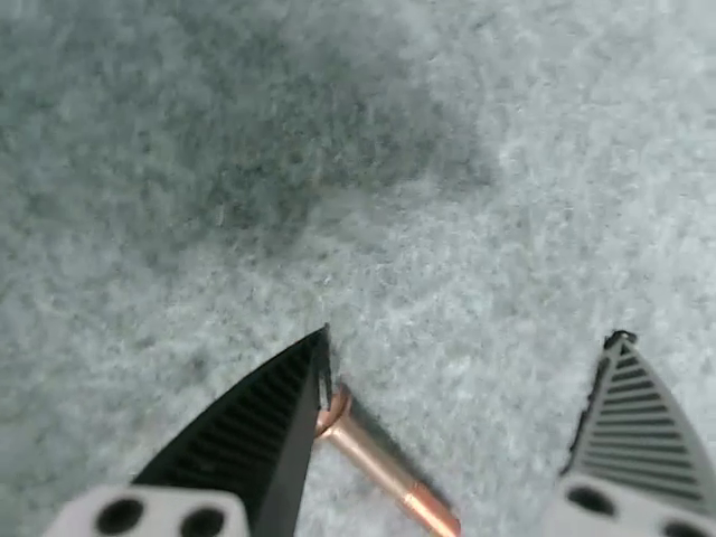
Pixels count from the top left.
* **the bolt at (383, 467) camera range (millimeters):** 151
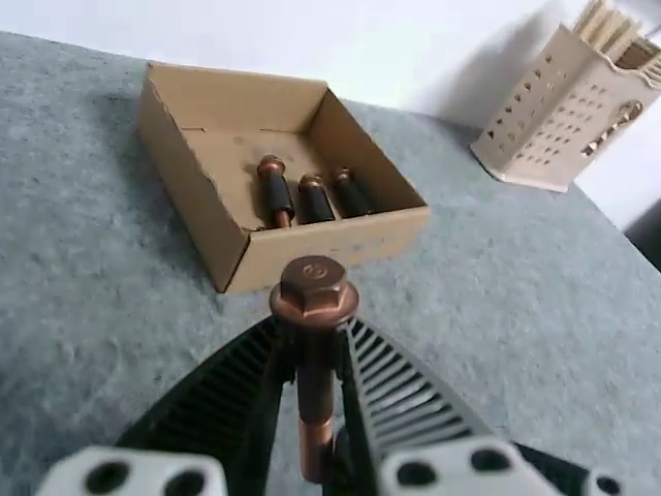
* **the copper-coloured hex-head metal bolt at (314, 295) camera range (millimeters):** 102
